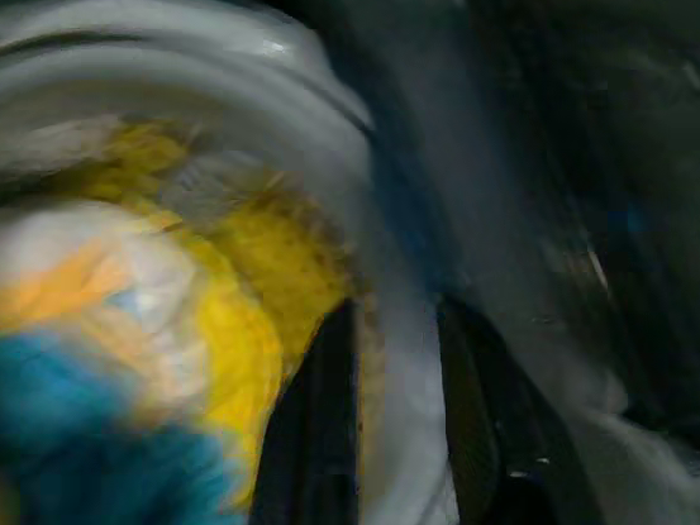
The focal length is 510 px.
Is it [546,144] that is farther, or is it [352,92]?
[352,92]

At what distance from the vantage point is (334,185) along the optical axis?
449 millimetres

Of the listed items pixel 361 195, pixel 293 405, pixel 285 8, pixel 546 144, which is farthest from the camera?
pixel 361 195

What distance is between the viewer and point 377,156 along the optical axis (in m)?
0.415

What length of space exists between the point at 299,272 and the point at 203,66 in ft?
0.720

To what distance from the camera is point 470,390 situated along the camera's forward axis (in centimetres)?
8.3

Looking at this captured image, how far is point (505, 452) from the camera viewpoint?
0.069 metres

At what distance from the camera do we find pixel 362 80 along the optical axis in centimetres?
39.2

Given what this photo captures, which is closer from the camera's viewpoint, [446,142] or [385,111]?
[446,142]

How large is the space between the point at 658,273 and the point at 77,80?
369 millimetres

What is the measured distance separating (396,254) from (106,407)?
25.2cm

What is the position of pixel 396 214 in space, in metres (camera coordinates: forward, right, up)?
(0.422, 0.039, 0.040)

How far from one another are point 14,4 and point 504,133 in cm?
29.0

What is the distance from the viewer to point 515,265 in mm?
307

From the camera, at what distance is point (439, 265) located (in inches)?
15.80

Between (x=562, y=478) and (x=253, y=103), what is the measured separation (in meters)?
0.372

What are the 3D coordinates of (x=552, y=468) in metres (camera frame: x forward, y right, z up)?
(0.068, 0.027, -0.027)

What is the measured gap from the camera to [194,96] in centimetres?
37.3

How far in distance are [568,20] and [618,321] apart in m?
0.169

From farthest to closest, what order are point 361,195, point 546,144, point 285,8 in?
point 361,195 → point 285,8 → point 546,144

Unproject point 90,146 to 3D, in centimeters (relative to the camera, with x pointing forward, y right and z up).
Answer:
(38.9, -20.1, 9.0)

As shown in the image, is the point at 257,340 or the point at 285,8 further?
the point at 257,340

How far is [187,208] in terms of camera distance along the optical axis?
0.472 m
